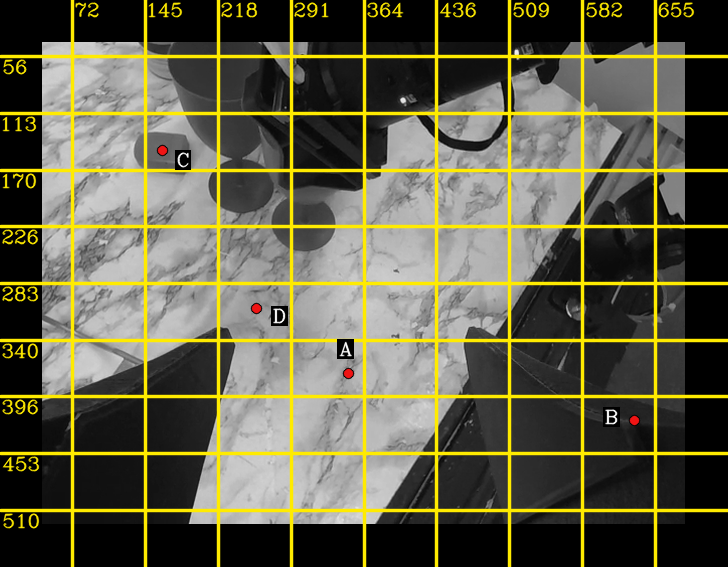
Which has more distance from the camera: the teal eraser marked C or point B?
the teal eraser marked C
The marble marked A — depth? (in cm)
41.7cm
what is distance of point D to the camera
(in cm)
42.4cm
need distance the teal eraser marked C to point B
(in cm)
50.1cm
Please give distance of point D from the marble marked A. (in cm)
12.1cm
